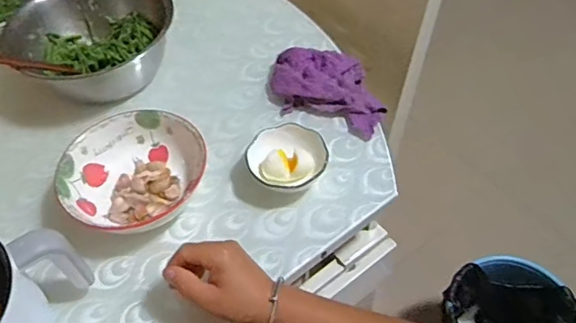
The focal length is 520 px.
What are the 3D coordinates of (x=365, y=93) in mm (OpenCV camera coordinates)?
(111, -98, 741)

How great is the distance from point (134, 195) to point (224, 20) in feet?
1.273

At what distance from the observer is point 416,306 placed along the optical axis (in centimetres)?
136.0

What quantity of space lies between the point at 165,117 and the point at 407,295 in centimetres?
97.2

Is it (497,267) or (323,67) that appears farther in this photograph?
(497,267)

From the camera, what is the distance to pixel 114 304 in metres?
0.591

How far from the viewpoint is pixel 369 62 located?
1002 mm

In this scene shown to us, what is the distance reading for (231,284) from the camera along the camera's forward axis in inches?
19.92

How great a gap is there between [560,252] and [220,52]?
1.029 meters

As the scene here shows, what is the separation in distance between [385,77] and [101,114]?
0.521 meters

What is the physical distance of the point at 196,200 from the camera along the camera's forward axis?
2.152 feet

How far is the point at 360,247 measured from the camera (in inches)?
28.55

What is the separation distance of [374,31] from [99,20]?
1.597 feet

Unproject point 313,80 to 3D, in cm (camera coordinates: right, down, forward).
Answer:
(3.6, -11.6, 73.5)

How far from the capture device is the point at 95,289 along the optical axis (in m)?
0.591

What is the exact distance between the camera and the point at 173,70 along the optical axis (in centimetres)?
82.8

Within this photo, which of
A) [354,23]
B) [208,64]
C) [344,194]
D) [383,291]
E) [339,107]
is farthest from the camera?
[383,291]

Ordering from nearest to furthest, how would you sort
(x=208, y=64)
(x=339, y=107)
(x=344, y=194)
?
(x=344, y=194) → (x=339, y=107) → (x=208, y=64)

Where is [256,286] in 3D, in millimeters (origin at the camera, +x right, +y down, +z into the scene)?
(-32, 125, 515)

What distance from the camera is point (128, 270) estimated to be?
60.9 centimetres

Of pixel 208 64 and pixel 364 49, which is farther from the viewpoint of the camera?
pixel 364 49

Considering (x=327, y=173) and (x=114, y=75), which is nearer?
(x=327, y=173)

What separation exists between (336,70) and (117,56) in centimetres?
33.0
